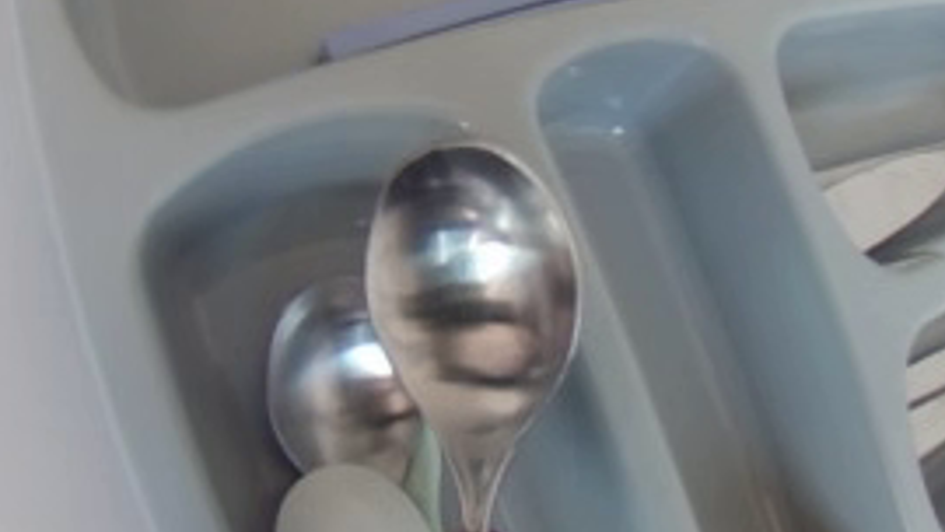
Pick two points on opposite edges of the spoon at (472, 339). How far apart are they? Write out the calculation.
Physical span ≈ 2.3 cm
Edge pixels: (397, 370), (576, 299)
Span in the image = √((576 − 397)² + (370 − 299)²) = 193 px
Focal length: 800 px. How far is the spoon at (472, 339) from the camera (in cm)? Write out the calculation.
Distance from the camera = focal length × physical span / span in the image = 800 × 2.3 / 193 = 9.5 cm
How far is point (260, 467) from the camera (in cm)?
13.6
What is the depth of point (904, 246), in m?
0.193
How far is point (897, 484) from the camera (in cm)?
13.0
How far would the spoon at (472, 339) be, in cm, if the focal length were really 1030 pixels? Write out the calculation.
Distance from the camera = focal length × physical span / span in the image = 1030 × 2.3 / 193 = 12.3 cm
